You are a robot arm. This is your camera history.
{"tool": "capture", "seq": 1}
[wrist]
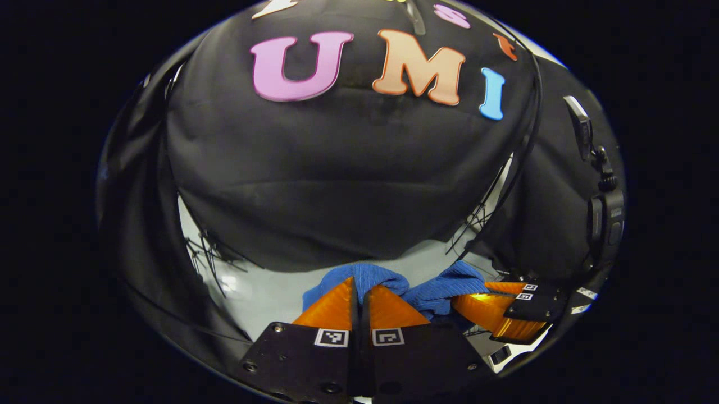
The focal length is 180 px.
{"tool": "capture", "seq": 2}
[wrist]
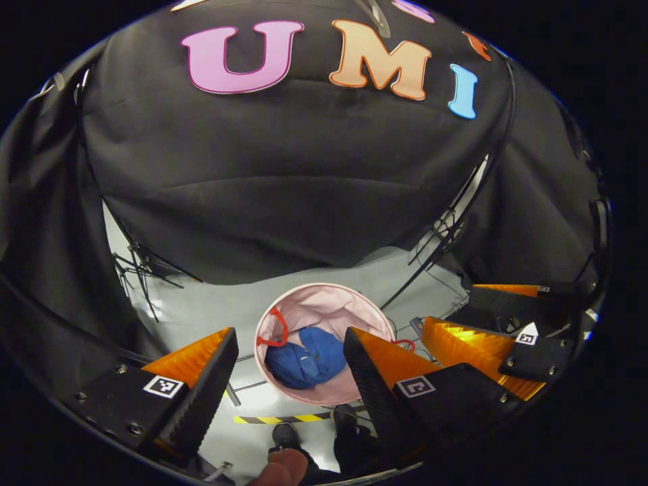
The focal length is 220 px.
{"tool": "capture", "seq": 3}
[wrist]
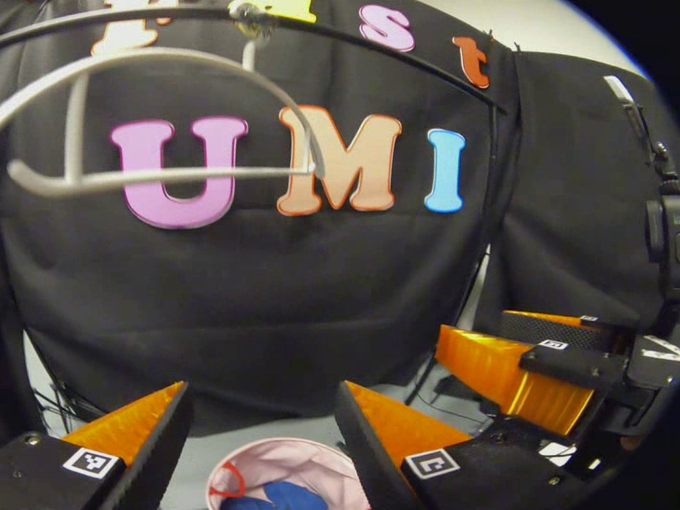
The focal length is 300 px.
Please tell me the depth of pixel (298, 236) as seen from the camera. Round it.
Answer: Approximately 26 inches
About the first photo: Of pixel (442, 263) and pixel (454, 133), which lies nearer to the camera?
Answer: Pixel (454, 133)
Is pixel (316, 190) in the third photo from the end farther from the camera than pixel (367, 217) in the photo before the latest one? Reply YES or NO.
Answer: NO
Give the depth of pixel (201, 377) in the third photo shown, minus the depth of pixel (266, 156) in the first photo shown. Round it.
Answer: 9 inches
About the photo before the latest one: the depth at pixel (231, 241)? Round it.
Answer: Approximately 30 inches
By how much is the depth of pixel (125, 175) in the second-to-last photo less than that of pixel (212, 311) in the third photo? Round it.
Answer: 10 inches
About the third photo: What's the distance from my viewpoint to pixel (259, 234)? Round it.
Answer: Approximately 25 inches
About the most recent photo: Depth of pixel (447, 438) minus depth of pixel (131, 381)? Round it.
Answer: Approximately -21 inches
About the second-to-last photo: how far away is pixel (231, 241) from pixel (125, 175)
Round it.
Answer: Approximately 19 inches
